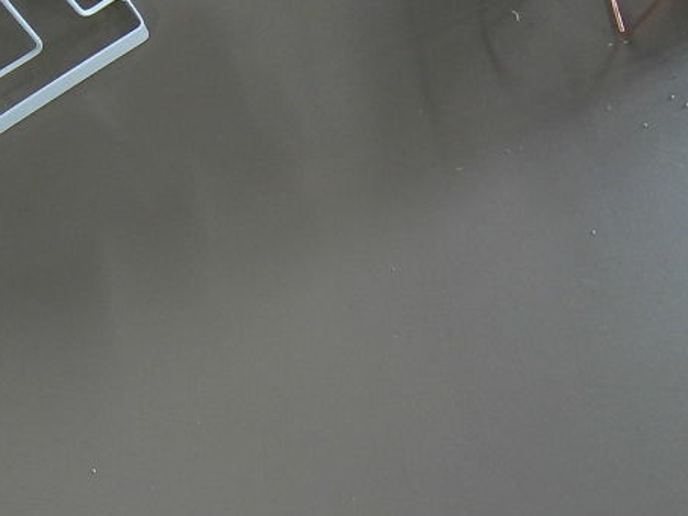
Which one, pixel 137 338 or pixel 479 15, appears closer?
pixel 137 338

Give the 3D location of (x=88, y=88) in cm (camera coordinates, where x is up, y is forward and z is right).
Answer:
(10.1, 42.3, -15.2)

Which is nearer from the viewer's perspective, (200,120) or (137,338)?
(137,338)

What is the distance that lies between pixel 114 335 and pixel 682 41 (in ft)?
1.269

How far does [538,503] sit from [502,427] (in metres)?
0.046

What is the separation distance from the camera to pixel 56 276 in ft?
1.316

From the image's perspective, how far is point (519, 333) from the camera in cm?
40.6

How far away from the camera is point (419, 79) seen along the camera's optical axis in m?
0.434

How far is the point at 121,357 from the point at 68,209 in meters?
0.092

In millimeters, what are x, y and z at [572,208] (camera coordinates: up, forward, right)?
(29, 422, 135)

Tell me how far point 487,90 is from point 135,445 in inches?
11.55

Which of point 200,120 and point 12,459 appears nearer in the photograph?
point 12,459

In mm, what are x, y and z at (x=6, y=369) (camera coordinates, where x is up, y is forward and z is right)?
(-63, 390, -189)

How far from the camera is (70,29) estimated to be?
0.427 m

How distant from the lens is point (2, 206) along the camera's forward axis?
0.407 m

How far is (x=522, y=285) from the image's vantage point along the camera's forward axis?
0.411 m

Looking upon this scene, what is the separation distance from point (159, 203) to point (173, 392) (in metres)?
0.110

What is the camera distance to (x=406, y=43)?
43.8 centimetres

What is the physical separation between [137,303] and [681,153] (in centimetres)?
33.5

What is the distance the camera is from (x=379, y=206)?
41.8 centimetres

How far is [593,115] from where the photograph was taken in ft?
1.425
